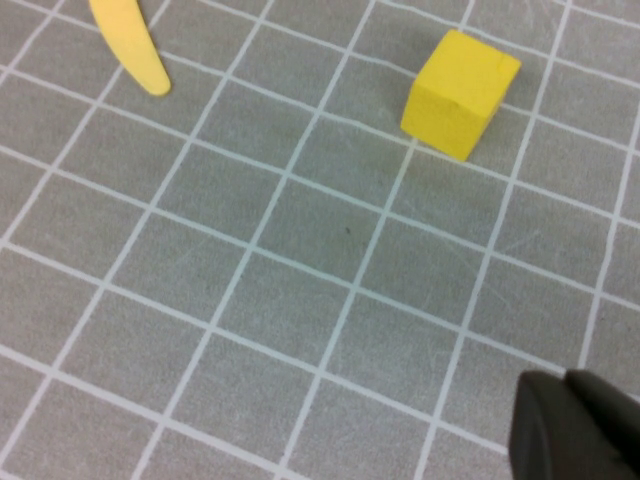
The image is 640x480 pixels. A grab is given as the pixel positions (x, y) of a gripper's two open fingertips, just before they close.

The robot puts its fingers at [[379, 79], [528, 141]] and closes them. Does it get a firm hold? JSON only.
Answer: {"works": true}

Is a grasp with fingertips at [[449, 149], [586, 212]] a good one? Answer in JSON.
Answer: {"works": false, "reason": "finger_hits_object"}

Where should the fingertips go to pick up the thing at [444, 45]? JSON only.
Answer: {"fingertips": [[397, 82], [509, 137]]}

